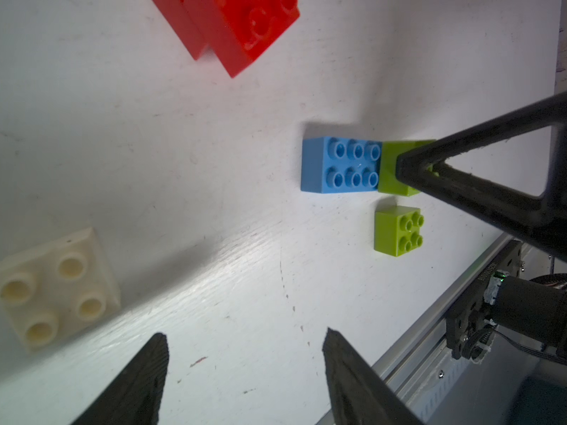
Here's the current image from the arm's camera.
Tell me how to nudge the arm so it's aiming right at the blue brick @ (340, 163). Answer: right by 56 mm, up by 46 mm
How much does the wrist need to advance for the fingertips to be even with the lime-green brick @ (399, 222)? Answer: 99 mm
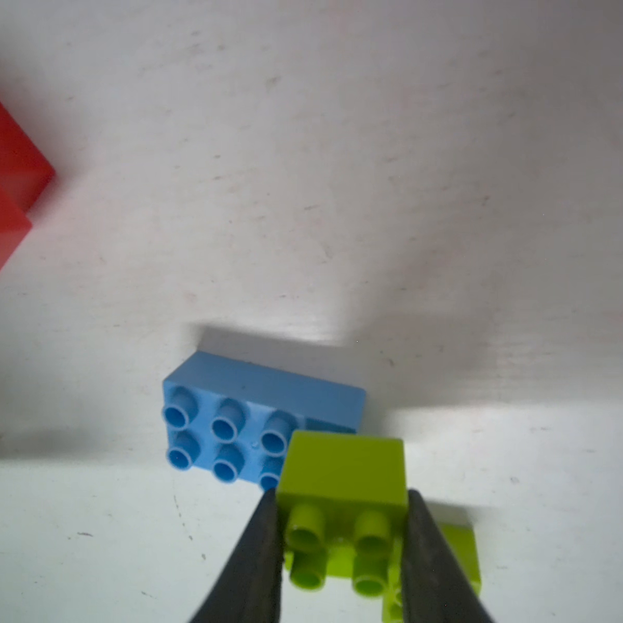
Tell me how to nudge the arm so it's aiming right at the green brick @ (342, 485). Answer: right by 1 mm, up by 18 mm
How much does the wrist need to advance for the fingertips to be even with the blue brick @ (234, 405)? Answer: 19 mm
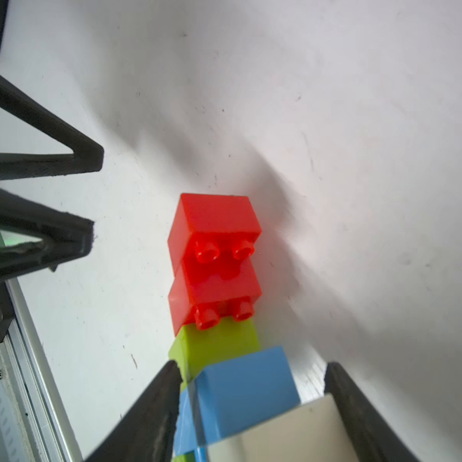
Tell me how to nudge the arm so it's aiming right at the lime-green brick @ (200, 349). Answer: left by 17 mm, up by 8 mm
